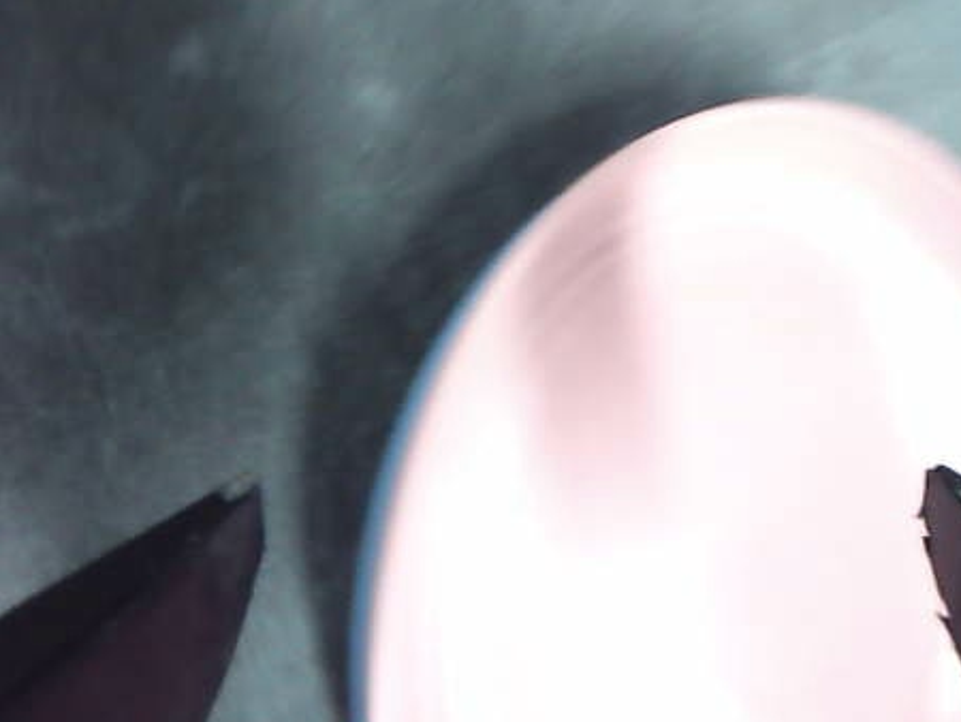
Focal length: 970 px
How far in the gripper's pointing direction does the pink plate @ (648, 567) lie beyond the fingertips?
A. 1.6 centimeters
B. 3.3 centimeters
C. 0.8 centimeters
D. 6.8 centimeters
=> D
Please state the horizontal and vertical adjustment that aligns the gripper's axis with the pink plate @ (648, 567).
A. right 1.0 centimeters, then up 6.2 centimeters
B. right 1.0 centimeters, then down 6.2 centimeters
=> B
